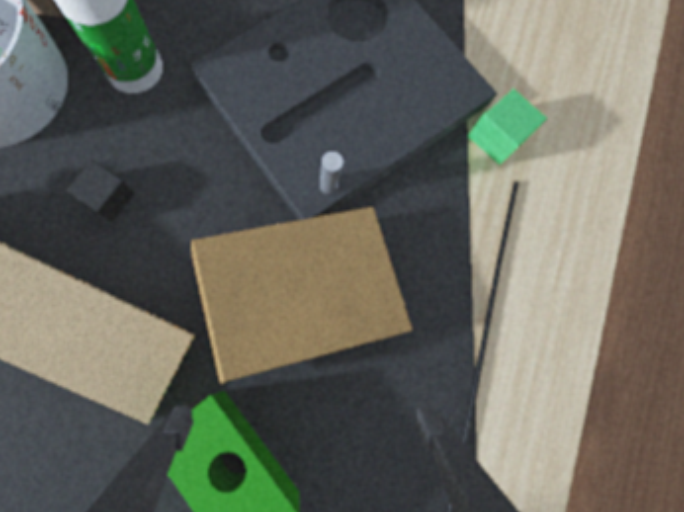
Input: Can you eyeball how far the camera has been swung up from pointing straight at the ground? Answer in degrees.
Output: 14
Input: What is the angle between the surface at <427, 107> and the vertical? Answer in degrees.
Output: 90
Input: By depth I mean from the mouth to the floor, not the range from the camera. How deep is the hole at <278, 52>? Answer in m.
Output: 0.008
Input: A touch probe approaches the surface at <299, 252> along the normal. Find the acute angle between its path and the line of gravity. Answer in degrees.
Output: 13
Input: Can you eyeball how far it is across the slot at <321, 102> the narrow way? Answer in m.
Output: 0.019
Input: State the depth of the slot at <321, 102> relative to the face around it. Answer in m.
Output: 0.011
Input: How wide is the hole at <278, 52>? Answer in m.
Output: 0.018
